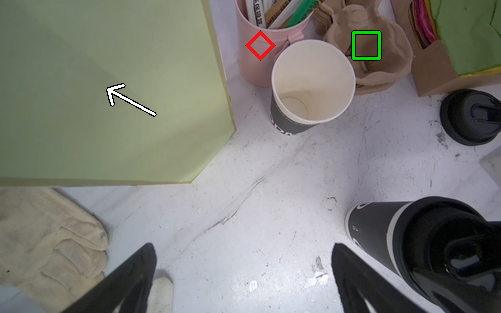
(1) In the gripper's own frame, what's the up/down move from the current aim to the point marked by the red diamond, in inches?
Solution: up 4.0 inches
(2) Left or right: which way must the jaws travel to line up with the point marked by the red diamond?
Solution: right
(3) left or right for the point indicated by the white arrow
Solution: left
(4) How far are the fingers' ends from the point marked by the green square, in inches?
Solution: 13.1 inches
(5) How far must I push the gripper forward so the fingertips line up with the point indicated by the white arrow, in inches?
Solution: 0.7 inches
